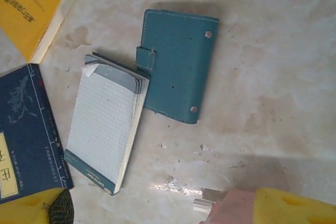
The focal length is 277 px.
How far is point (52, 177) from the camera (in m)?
0.378
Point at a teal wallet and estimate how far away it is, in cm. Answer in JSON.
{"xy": [178, 62], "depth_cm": 27.3}
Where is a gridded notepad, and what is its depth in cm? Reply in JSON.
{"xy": [104, 122], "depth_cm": 32.6}
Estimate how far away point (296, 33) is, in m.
0.240
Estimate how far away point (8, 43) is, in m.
0.423
